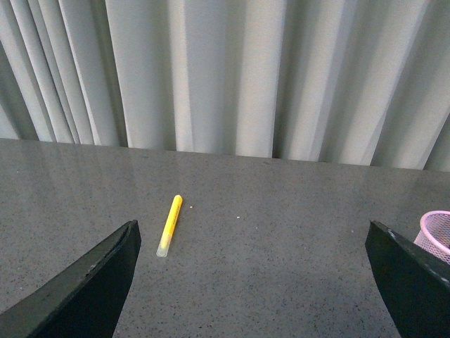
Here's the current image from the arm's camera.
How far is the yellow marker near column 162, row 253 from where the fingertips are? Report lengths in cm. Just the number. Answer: 33.4
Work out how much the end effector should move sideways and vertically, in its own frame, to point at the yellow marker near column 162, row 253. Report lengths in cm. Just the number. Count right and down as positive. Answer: [-10.0, 23.4]
